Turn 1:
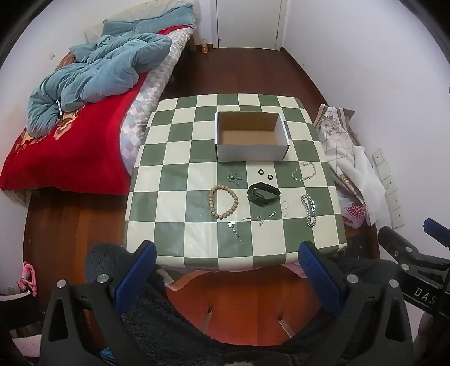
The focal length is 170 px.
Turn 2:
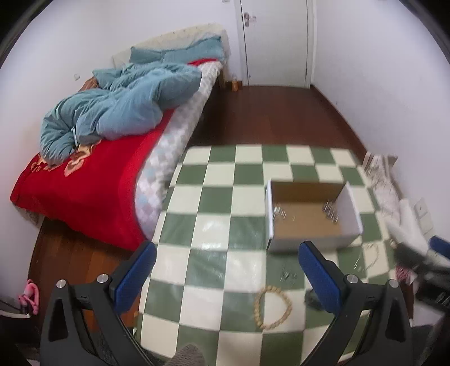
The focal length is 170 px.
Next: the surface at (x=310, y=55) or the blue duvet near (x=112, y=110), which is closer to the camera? the blue duvet near (x=112, y=110)
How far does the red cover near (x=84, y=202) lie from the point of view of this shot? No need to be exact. 439 millimetres
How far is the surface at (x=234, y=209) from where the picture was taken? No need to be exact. 389 millimetres
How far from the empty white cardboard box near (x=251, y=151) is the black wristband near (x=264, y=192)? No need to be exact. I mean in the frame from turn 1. 105 millimetres
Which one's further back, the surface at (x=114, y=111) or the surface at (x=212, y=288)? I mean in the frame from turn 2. the surface at (x=114, y=111)
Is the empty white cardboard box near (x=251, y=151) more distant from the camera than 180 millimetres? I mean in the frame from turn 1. yes
